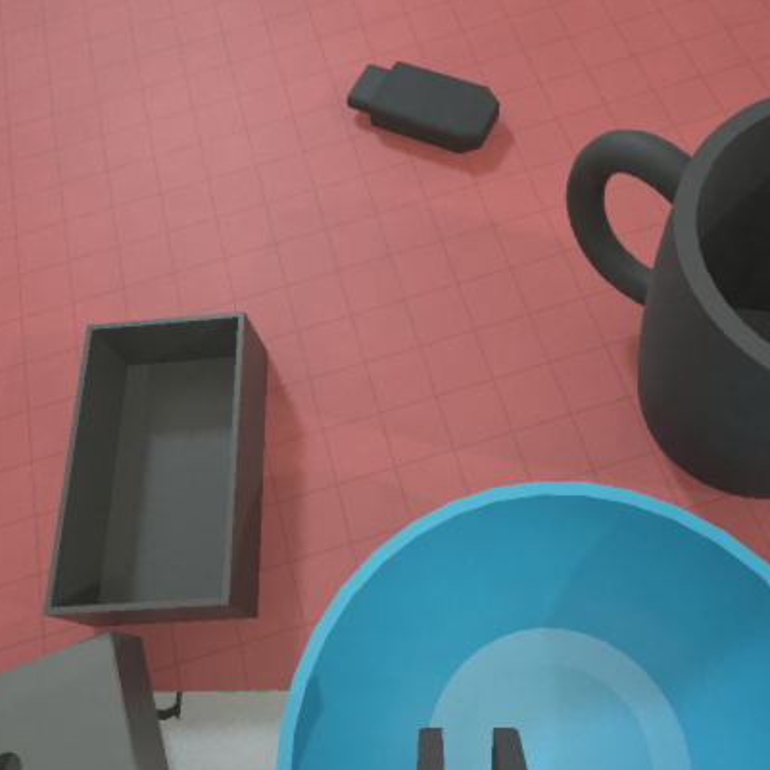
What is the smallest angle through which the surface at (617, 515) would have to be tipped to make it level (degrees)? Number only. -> 77
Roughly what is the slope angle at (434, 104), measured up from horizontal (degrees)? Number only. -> 0
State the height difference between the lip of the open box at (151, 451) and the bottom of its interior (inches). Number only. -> 1
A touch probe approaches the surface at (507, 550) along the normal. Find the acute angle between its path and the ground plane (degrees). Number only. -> 32
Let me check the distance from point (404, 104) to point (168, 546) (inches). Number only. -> 6
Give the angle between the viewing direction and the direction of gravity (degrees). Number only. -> 26
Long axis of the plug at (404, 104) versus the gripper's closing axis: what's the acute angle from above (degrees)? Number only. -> 27
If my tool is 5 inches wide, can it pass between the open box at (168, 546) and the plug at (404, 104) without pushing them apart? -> no
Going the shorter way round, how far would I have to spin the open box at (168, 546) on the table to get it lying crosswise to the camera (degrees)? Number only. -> 88
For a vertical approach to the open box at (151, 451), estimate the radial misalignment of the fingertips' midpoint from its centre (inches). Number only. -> 4
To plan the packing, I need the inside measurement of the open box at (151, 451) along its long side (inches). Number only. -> 3
